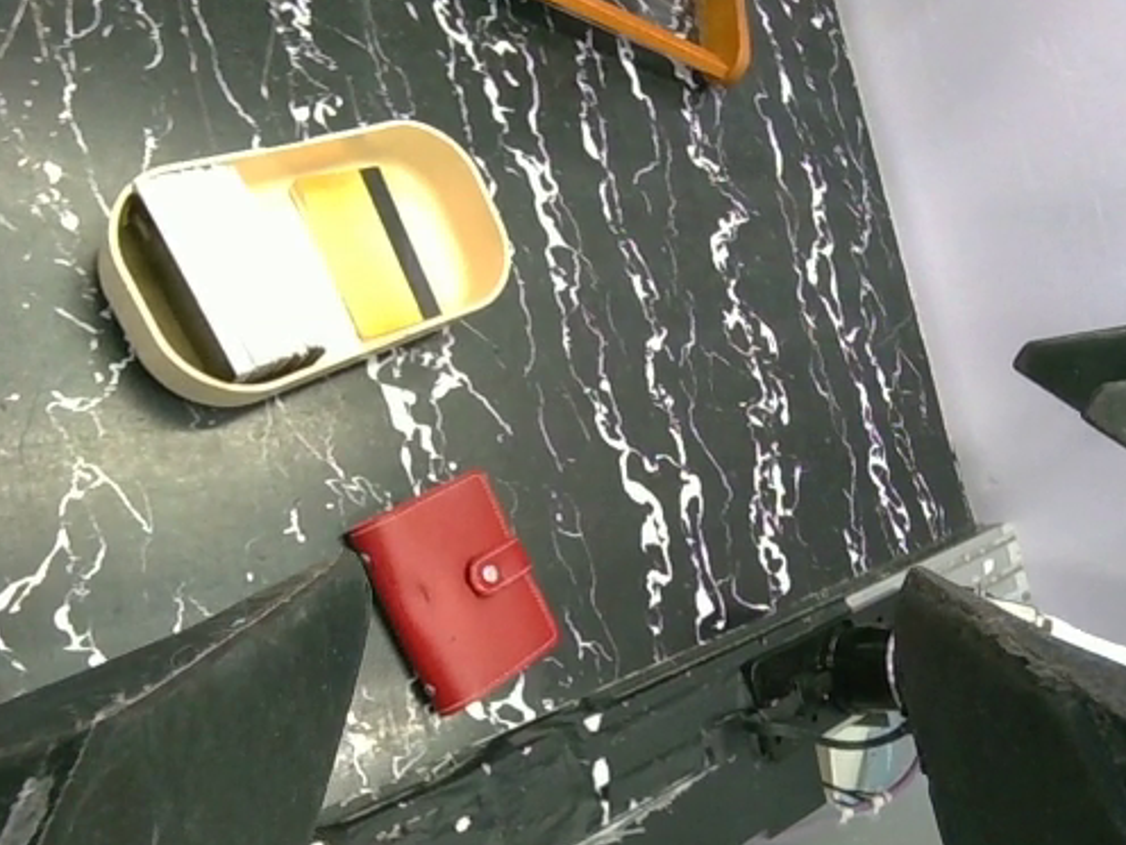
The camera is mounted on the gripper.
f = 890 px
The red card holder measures 79 mm across.
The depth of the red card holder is 449 mm.
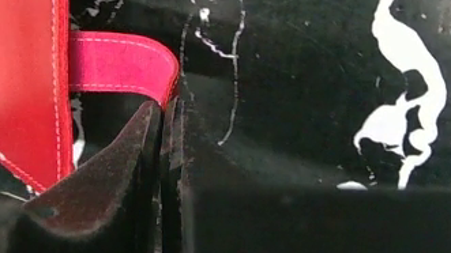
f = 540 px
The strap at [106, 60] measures 19 mm across.
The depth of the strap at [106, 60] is 172 mm.
